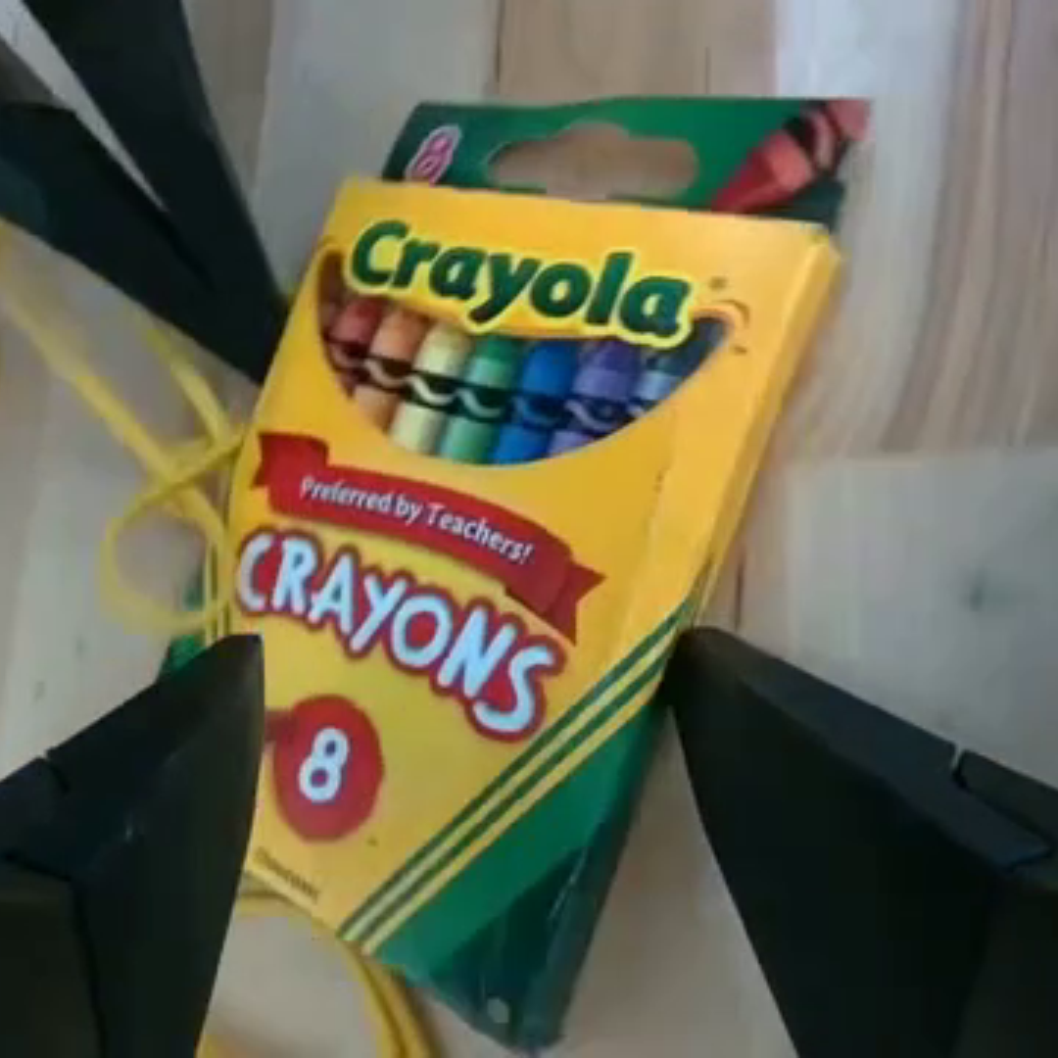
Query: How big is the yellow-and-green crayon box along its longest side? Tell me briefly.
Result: The span of the yellow-and-green crayon box along its longest direction is 8.9 centimetres.
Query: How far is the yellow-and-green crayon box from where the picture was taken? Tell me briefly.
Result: The yellow-and-green crayon box is at a depth of 10.9 centimetres.
